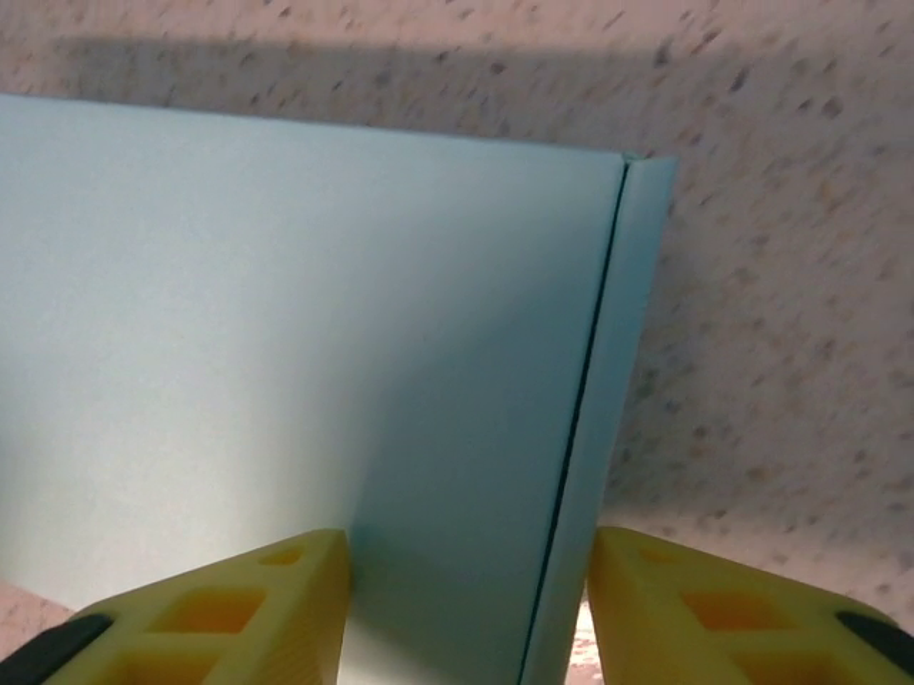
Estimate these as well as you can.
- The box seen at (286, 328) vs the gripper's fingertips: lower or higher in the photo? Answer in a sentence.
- In the photo, the box seen at (286, 328) appears higher than the gripper's fingertips.
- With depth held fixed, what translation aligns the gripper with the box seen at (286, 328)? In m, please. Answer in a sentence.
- Move 0.031m to the left and 0.033m up.
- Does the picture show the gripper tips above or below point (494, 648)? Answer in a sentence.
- In the picture, the gripper tips are above point (494, 648).
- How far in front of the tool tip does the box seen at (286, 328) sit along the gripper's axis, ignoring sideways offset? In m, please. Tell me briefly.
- Close to 0.019m.
